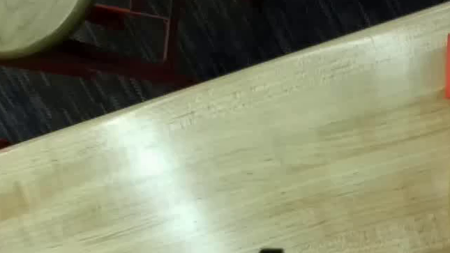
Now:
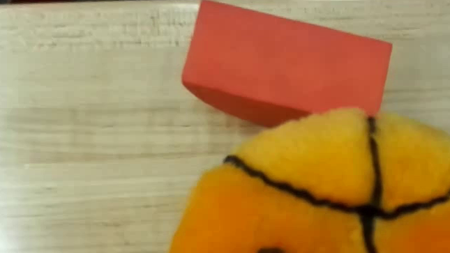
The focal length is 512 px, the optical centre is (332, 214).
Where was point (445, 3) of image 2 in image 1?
out of view
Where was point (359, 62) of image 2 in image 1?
out of view
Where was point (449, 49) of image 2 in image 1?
out of view
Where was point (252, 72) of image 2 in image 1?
out of view
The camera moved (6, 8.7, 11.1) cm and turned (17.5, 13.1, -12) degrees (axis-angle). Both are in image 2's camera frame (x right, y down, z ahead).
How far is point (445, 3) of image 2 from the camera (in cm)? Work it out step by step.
In image 1: out of view, so can't triangulate
Depth ≈ 25.5 cm
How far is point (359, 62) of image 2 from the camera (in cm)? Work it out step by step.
In image 1: out of view, so can't triangulate
Depth ≈ 20.8 cm
